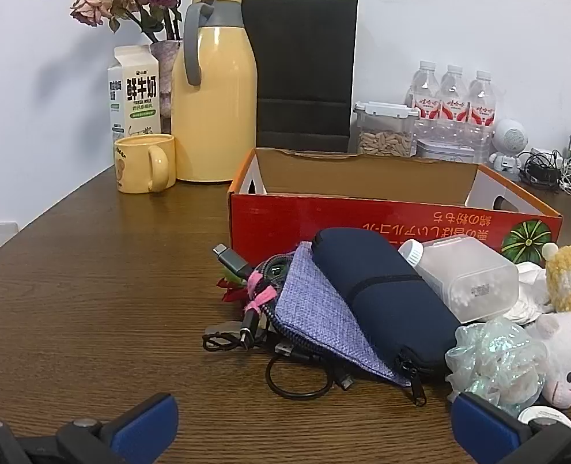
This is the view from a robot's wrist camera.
**is the purple fabric pouch near (319, 315) behind the open red cardboard box near (394, 222) depth-wise
Write 1 for yes and 0 for no.**
0

**How far is the milk carton near (135, 95) from where the picture was taken? Measure in inches.**
27.0 inches

**Kindly provide the distance between the open red cardboard box near (394, 222) and the black paper bag near (302, 72). Measure in inches.**
18.4 inches

**Is the navy zip case near (385, 303) at less than 6 inches from the camera? Write 1 for yes and 0 for no.**
0

**Does the nut jar near (385, 130) lie farther from the camera than the yellow jug near (215, 95)? Write 1 for yes and 0 for no.**
1

**How far away does the black paper bag near (302, 72) sit from the point where this was shot? Measure in inches.**
29.0 inches

**How far away from the viewer does the yellow mug near (144, 163) sit? Measure in inches.**
23.3 inches

**If you stretched a string from the yellow jug near (215, 95) straight to the nut jar near (385, 130), how long would it be? Measure in inches.**
12.3 inches

